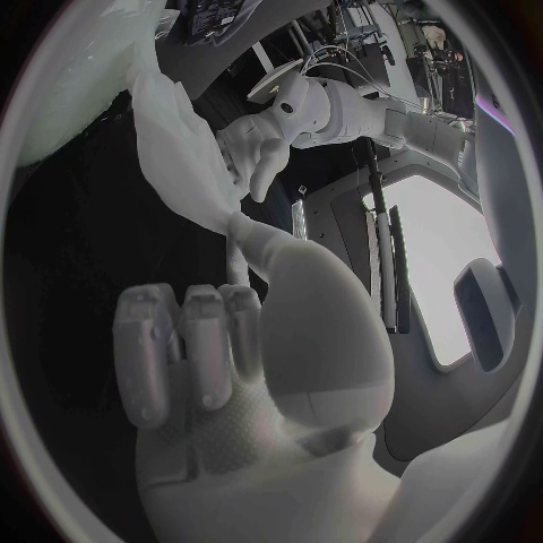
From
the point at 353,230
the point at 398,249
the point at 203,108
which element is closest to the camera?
the point at 398,249

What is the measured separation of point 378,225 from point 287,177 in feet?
8.07

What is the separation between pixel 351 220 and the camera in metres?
1.81

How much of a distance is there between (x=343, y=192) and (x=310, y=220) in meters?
0.66

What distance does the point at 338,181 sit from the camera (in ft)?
7.67

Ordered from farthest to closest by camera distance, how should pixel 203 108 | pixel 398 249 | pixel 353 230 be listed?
pixel 353 230
pixel 203 108
pixel 398 249

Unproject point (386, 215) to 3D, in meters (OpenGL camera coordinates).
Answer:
(0.450, 0.171, -0.460)

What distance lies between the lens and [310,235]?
7.066 feet

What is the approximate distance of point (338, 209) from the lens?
2.04 m

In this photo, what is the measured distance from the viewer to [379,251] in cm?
46.0

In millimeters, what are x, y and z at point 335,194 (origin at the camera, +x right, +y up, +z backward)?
(1119, 1028, -2244)

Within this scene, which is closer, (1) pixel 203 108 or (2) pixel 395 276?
(2) pixel 395 276

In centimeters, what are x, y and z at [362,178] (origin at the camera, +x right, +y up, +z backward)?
(149.5, 118.1, -195.5)

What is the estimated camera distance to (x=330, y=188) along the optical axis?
7.839 feet

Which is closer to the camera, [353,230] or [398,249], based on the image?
[398,249]

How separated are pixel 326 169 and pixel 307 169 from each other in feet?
1.15

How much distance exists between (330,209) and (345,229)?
0.46 meters

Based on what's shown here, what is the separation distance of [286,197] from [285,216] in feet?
1.98

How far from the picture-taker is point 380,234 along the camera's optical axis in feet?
1.52

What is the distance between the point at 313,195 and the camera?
260.5 cm

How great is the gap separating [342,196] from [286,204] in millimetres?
952

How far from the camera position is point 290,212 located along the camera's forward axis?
2.64 metres
